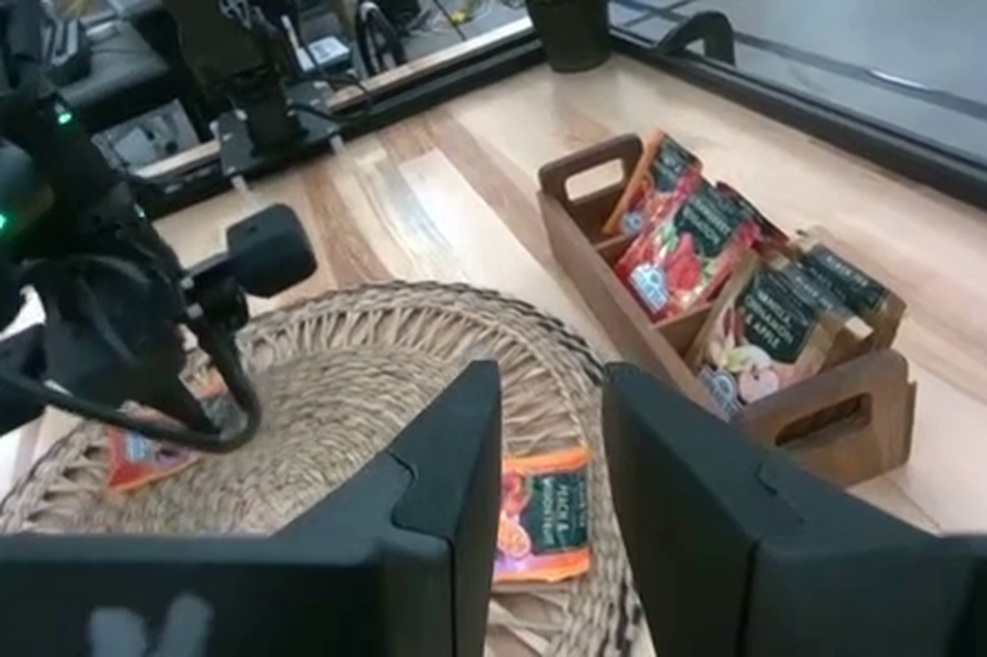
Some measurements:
fingertips to the small wooden tray at pixel column 837, row 416 under 0.1 m?
Answer:
no
